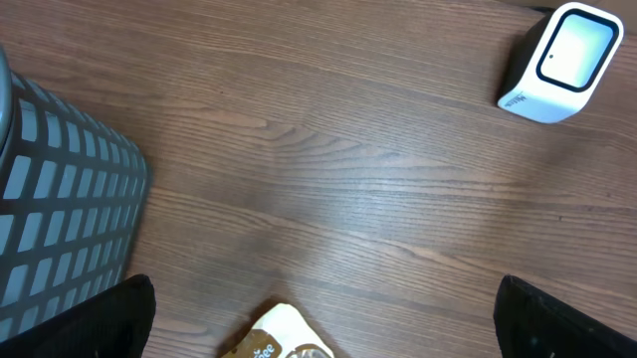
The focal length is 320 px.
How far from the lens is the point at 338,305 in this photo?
0.430 meters

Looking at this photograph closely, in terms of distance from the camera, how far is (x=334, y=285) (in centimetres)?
43.1

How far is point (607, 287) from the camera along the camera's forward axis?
44.8 cm

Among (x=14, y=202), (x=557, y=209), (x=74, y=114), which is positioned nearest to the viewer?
(x=14, y=202)

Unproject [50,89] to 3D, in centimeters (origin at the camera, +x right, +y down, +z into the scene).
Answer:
(-36.5, -12.3, 43.2)

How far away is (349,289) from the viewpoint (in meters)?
0.432

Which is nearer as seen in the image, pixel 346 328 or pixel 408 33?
pixel 346 328

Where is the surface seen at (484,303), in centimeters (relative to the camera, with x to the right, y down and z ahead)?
(22.4, 16.9, 43.9)

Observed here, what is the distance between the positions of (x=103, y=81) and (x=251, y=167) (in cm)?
23.5

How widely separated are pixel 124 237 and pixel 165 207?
0.238ft

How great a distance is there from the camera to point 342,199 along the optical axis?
0.440 metres

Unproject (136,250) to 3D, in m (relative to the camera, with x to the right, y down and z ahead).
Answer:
(-0.242, 0.092, 0.423)

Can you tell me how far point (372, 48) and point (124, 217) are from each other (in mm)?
382

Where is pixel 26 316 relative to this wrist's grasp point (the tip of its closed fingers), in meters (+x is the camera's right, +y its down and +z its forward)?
(-0.210, 0.064, 0.135)

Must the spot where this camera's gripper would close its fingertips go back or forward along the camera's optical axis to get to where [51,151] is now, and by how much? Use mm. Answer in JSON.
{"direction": "forward", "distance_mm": 120}

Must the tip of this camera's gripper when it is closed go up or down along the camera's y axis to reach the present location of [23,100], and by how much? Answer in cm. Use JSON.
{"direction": "up", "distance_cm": 8.2}

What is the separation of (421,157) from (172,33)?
386 mm

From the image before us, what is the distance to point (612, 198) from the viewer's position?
458 mm

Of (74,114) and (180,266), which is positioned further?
(180,266)

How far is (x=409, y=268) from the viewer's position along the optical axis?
0.437 meters

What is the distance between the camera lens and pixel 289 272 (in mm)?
430

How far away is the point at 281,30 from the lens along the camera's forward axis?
17.83 inches

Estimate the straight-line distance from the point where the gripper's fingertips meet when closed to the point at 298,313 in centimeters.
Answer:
34.4

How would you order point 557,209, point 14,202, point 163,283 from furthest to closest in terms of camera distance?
point 557,209, point 163,283, point 14,202

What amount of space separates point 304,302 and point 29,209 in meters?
0.312

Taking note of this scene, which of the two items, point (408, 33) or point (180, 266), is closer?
point (180, 266)

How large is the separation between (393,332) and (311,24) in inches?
17.31
